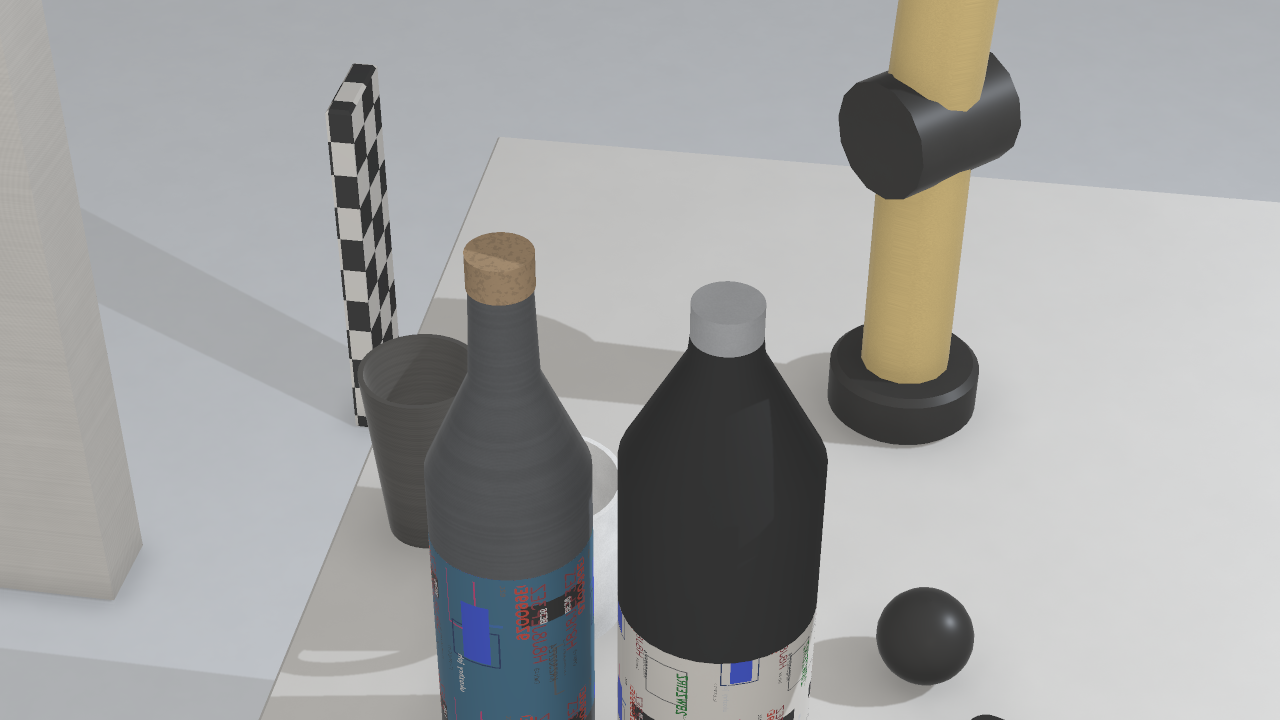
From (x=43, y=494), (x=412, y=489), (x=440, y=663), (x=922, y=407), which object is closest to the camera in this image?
(x=440, y=663)

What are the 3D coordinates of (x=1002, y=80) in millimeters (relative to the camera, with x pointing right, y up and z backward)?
(200, 154, -1133)

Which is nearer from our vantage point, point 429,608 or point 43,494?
point 429,608

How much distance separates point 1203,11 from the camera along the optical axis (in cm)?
355.8

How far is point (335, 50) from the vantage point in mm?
3426

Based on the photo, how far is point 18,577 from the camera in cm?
235.7

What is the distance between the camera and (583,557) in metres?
0.937

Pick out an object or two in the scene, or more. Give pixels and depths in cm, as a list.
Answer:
- cup (408, 427): 109.5 cm
- bottle (510, 515): 89.6 cm

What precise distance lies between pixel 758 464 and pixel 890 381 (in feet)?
1.375

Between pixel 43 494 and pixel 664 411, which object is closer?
pixel 664 411

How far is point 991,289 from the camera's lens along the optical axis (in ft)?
4.483

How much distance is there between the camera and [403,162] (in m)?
3.140

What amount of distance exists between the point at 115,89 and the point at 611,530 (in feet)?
8.059

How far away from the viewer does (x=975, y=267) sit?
1387mm

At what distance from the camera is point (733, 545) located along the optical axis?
0.830 m

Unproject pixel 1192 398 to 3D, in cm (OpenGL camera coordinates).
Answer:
(34.2, -2.4, -127.3)

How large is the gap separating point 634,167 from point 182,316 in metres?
1.464

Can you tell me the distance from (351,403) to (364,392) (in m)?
1.577
